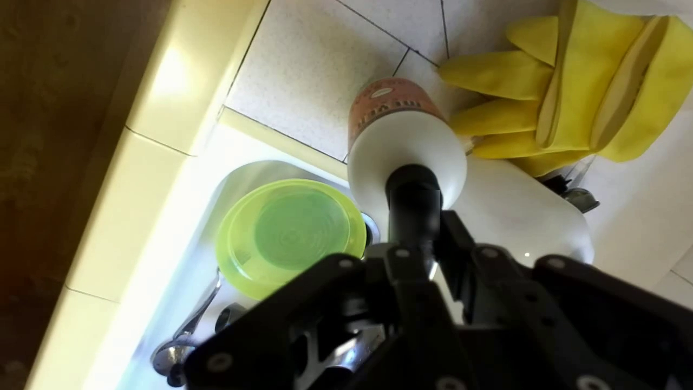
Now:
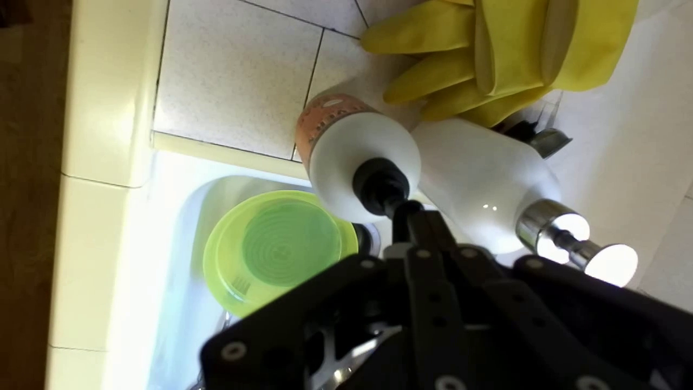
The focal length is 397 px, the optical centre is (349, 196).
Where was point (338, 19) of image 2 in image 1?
[424, 43]
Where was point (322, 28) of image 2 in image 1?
[408, 48]
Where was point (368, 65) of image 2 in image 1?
[438, 92]
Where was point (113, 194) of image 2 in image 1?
[170, 157]
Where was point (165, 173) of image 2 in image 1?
[220, 146]
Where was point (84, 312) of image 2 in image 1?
[109, 262]
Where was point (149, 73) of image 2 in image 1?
[238, 51]
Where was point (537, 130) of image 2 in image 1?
[568, 186]
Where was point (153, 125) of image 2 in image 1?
[225, 101]
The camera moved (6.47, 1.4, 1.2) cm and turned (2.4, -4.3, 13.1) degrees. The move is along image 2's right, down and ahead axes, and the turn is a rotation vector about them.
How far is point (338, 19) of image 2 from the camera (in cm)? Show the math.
Same point in image 1: (424, 43)
Lens distortion: small
Corrected for the turn = (424, 43) rotated by (-2.4, 4.3, -13.1) degrees = (419, 43)
Parallax in x = 419 − 338 = 81 px
Pixels from centre = 419 − 349 = 70 px
Depth = (focal length × move right − pixels from centre × move ahead) ÷ parallax = (397 × 6.47 − 70 × 1.2) ÷ 81 = (2568.59 − 84) ÷ 81 = 2484.59 ÷ 81 = 30.7 cm
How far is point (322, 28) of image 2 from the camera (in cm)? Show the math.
Same point in image 1: (408, 48)
Lens distortion: small
Corrected for the turn = (408, 48) rotated by (-2.4, 4.3, -13.1) degrees = (404, 52)
Parallax in x = 404 − 322 = 82 px
Pixels from centre = 404 − 349 = 55 px
Depth = (focal length × move right − pixels from centre × move ahead) ÷ parallax = (397 × 6.47 − 55 × 1.2) ÷ 82 = (2568.59 − 66) ÷ 82 = 2502.59 ÷ 82 = 30.5 cm
